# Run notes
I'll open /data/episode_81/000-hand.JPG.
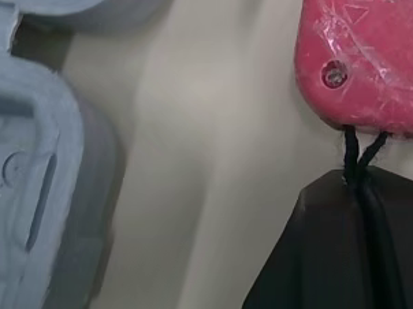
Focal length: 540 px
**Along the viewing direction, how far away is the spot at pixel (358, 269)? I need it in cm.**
The depth is 6.5cm.

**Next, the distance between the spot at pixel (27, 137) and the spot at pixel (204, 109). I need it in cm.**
I get 3.5cm.

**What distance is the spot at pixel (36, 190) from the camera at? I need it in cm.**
Looks like 9.3cm.

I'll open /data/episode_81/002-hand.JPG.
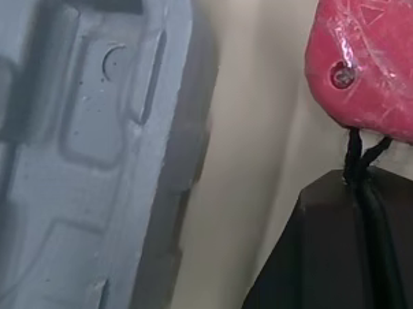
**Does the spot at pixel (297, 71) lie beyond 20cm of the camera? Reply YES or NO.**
NO

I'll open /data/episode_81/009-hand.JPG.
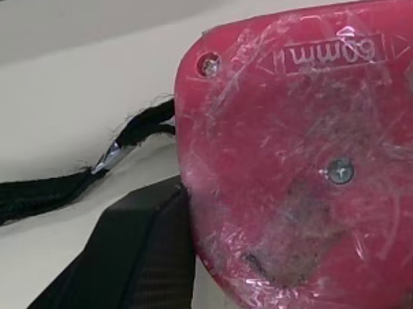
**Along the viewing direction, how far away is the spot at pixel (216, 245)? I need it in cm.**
Around 9.3cm.

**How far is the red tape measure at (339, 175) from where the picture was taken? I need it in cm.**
The camera is 8.7cm from the red tape measure at (339, 175).

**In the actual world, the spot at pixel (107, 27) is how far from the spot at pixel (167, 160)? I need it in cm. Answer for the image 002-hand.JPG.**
Around 3.6cm.

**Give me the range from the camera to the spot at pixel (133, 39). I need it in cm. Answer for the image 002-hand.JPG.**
Close to 11.1cm.

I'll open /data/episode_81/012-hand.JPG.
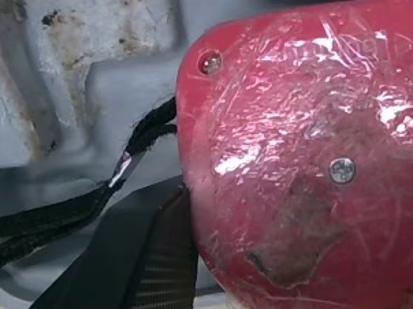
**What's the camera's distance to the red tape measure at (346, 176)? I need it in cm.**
It's about 8.5cm away.

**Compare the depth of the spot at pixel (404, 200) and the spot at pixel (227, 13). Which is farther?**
That's the spot at pixel (227, 13).

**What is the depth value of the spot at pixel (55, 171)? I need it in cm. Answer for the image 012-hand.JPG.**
12.7cm or so.

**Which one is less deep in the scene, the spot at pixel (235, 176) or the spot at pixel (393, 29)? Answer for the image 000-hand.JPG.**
the spot at pixel (393, 29)

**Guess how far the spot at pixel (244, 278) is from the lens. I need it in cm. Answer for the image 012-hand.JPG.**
It's roughly 8.8cm from the lens.

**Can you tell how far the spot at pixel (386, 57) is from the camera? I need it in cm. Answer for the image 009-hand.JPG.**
About 8.6cm from the camera.

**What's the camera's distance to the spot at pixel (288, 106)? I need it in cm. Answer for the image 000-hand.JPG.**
About 10.4cm from the camera.

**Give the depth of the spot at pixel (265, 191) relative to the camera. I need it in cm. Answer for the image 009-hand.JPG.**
Maybe 9.0cm.

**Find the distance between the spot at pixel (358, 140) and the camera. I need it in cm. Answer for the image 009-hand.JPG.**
8.6cm.

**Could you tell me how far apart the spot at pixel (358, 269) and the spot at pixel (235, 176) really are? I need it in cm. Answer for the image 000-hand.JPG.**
Straight line: 4.3cm.

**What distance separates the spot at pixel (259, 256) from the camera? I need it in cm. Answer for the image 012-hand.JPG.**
Roughly 8.7cm from the viewpoint.

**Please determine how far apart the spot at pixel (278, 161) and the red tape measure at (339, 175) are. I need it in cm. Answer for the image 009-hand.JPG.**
Looks like 1.1cm.

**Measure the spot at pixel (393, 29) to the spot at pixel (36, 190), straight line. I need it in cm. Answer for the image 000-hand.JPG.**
My estimate is 6.4cm.

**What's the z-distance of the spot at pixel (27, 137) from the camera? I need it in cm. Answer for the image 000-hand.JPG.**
Its depth is about 11.4cm.

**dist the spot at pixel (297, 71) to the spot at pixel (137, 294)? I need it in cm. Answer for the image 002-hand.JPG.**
I get 4.9cm.

